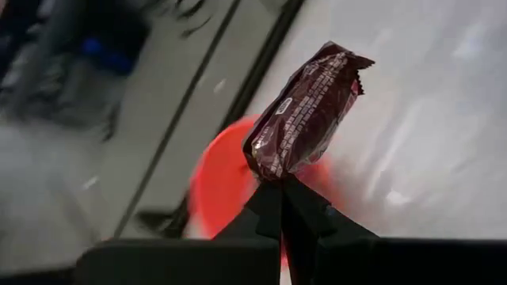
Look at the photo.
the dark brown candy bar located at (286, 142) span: 2 inches.
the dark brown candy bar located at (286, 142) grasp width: 1 inch.
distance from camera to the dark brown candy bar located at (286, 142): 4 inches.
